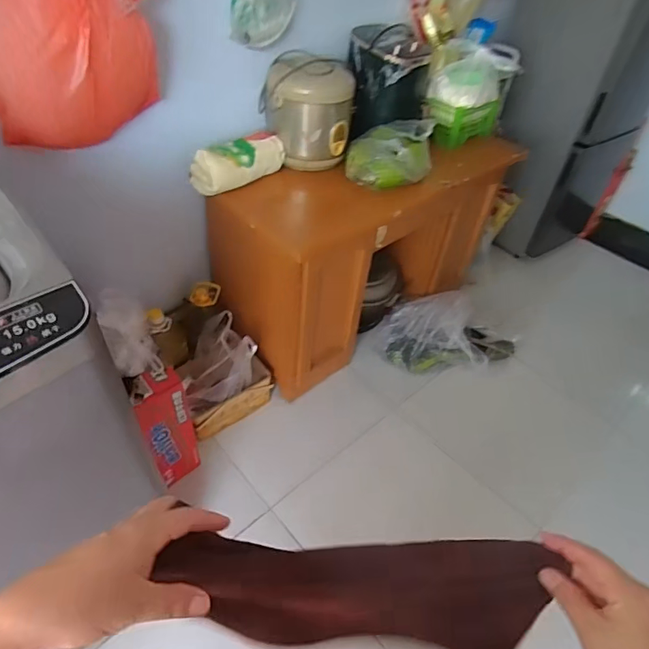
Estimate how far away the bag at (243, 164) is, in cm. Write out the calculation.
Opposite edges: (189, 178), (283, 148)
True span ~ 28.9 cm
Span in pixels = sqrt((283 - 189)**2 + (178 - 148)**2) = 99 px
Focal length ~ 450 px
Distance = focal length * true span / span in pixels = 450 * 28.9 / 99 = 131.4 cm
